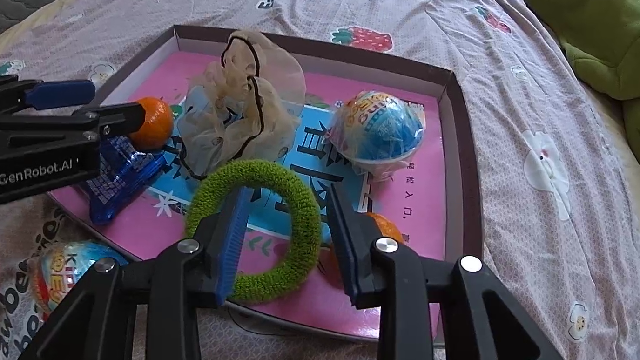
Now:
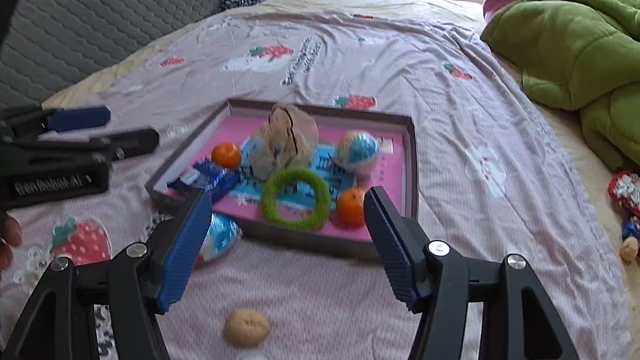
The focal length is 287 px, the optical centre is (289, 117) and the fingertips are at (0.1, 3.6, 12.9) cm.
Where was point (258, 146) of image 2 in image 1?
[196, 108]
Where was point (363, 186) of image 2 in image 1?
[379, 199]
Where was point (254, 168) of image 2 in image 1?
[188, 148]
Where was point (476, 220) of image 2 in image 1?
[540, 263]
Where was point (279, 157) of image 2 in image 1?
[232, 128]
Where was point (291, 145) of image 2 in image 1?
[252, 108]
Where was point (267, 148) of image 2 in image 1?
[212, 111]
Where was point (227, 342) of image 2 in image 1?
out of view
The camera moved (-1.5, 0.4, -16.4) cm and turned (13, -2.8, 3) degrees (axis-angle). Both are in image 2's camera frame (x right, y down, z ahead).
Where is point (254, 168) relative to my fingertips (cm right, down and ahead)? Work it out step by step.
In image 1: (188, 148)
Lens distortion: small
Without the rotation = (188, 148) rotated by (-13, 2.8, -3) degrees = (202, 221)
Disparity in y = 221 - 168 = 53 px
Pixels from centre = 221 - 117 = 104 px
Depth = (focal length × move down - pixels from centre × move ahead) / disparity = (287 × 0.4 - 104 × (-16.4)) / 53 = (114.8 - (-1705.6)) / 53 = 1820.4 / 53 = 34.3 cm
Right of the camera = (x - centre x) × depth / focal length = (254 - 289) × 34.3 / 287 = -4.2 cm
Down from the camera = (y - centre y) × depth / focal length = (168 - 117) × 34.3 / 287 = 6.1 cm
From the fingertips = (right, down, depth) - fingertips = (-4.2, 6.1, 34.3) - (0.1, 3.6, 12.9) = (-4.3, 2.5, 21.4) cm
Between the fingers? no
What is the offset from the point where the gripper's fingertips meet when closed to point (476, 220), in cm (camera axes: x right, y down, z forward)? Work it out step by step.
In image 1: (540, 263)
Lens distortion: too large to triangulate
Depth ≈ 25.4 cm
Right of the camera ≈ 20.8 cm
Down from the camera ≈ 11.5 cm
From the fingertips = (right, down, depth) - fingertips = (20.8, 11.5, 25.4) - (0.1, 3.6, 12.9) = (20.7, 7.9, 12.5) cm
Between the fingers? no
